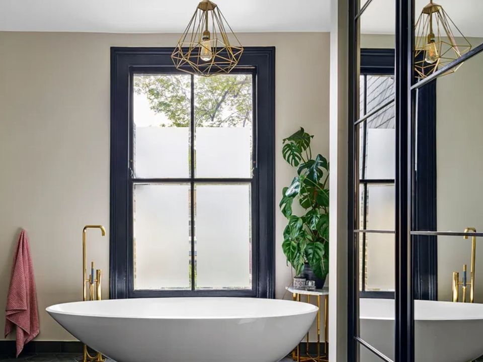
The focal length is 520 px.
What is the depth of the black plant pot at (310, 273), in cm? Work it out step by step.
Edge pixels: (302, 268), (324, 284)
Real size ≈ 19.6 cm
Size in pixels = sqrt((324 - 302)^2 + (284 - 268)^2) = 27 px
Depth = focal length * real size / size in pixels = 520 * 19.6 / 27 = 377.5 cm
